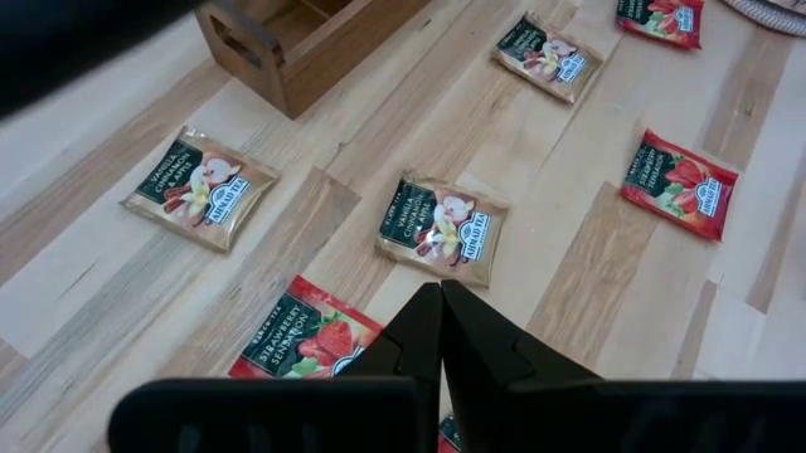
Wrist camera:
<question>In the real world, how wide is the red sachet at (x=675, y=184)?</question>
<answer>2.9 inches</answer>
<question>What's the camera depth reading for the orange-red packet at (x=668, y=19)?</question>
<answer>13.9 inches</answer>
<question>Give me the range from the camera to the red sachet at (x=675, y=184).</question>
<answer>11.5 inches</answer>
